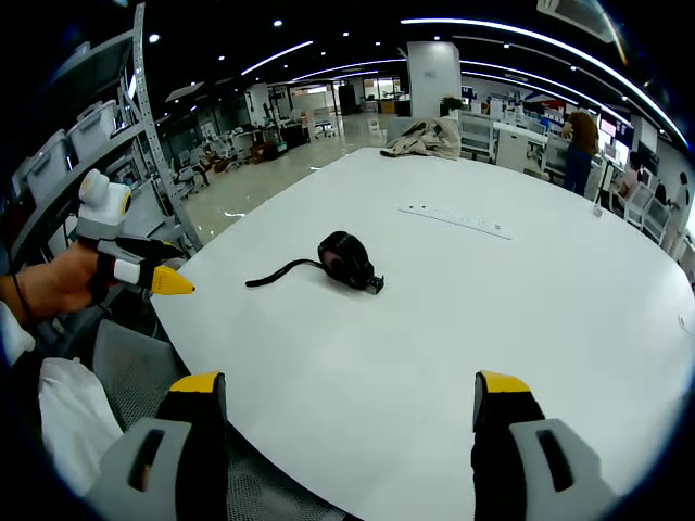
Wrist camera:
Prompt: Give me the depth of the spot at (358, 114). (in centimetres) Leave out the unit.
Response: 538.7

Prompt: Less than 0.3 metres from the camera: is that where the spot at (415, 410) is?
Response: yep

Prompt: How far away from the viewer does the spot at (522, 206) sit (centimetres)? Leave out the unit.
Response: 54.3

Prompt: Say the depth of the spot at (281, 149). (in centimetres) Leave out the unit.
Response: 427.5

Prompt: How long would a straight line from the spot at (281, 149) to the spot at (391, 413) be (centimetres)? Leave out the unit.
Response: 510.4

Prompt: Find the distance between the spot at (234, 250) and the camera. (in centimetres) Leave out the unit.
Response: 53.8

